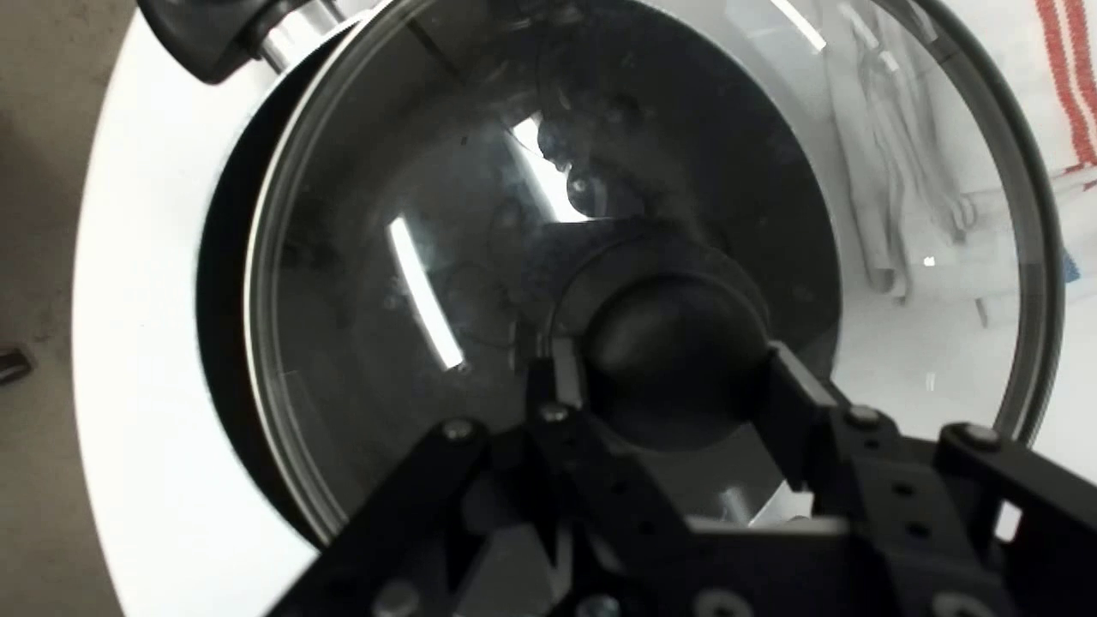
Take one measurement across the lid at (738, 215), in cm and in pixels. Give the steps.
Actual span ≈ 24.3 cm
Edge pixels: (249, 285), (1042, 172)
Span in the image = sqrt((1042 - 249)^2 + (285 - 172)^2) = 801 px
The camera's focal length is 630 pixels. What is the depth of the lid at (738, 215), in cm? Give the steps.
Depth = focal length * actual span / span in the image = 630 * 24.3 / 801 = 19.1 cm
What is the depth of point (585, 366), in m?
0.155
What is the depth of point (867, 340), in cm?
34.7
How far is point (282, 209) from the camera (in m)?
0.198
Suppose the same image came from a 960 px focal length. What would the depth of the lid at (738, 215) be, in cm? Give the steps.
Depth = focal length * actual span / span in the image = 960 * 24.3 / 801 = 29.1 cm
